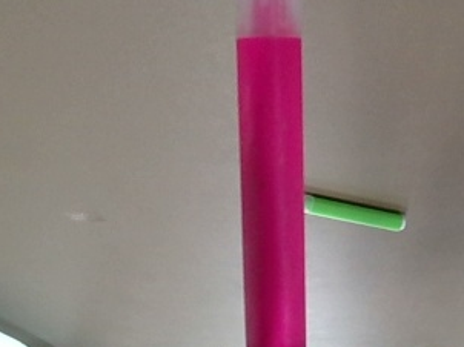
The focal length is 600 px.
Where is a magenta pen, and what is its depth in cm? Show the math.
Pixel: (271, 211)
Edges: (240, 149), (303, 148)
Size in the image = sqrt((303 - 240)^2 + (149 - 148)^2) = 63 px
Actual size ≈ 1.5 cm
Depth = focal length * actual size / size in the image = 600 * 1.5 / 63 = 14.3 cm
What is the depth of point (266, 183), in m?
0.138
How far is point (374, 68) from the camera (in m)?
0.350
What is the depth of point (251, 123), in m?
0.136
